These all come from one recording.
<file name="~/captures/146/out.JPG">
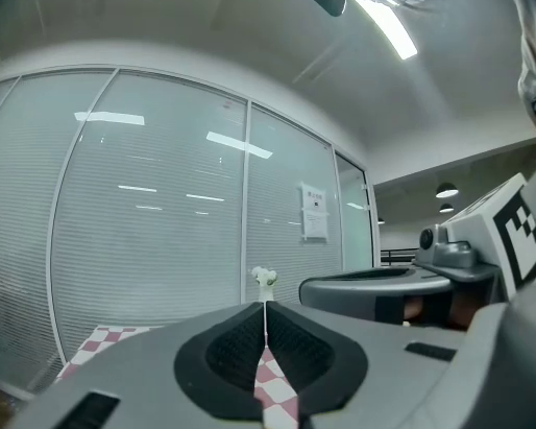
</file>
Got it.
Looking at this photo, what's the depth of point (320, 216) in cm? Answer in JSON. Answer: {"answer_cm": 141.1}
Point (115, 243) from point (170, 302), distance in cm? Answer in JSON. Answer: {"answer_cm": 41.3}
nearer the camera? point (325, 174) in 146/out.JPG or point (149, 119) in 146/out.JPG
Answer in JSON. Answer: {"answer": "point (149, 119) in 146/out.JPG"}
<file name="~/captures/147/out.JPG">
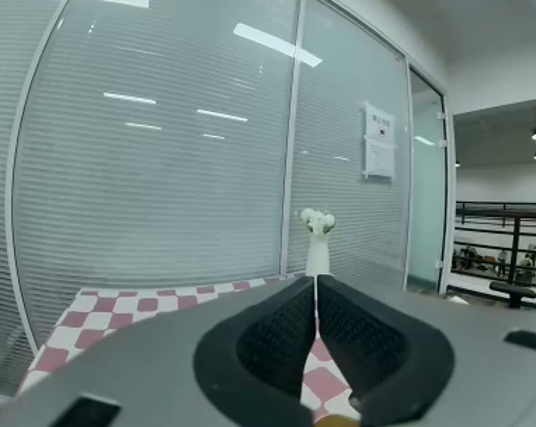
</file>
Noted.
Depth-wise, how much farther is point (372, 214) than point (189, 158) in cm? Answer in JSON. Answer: {"answer_cm": 45.5}
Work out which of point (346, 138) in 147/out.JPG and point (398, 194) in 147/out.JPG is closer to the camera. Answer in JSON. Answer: {"answer": "point (346, 138) in 147/out.JPG"}
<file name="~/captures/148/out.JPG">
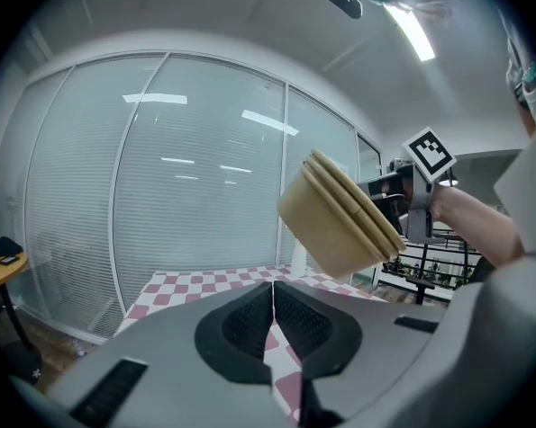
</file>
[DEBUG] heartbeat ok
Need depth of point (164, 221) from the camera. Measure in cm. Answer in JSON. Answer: {"answer_cm": 67.8}
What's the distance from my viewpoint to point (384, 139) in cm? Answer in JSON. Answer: {"answer_cm": 189.0}
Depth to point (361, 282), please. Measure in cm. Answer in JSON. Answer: {"answer_cm": 192.9}
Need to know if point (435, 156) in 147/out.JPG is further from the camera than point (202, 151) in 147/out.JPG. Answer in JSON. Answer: {"answer": true}
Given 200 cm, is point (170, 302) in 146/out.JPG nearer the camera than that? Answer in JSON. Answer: {"answer": true}
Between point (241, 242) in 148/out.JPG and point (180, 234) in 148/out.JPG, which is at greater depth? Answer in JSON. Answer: {"answer": "point (241, 242) in 148/out.JPG"}
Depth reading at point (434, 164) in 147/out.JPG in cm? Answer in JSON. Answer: {"answer_cm": 164.8}
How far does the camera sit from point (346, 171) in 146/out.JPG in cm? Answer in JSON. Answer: {"answer_cm": 195.8}
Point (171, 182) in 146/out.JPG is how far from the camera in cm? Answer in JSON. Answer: {"answer_cm": 78.6}
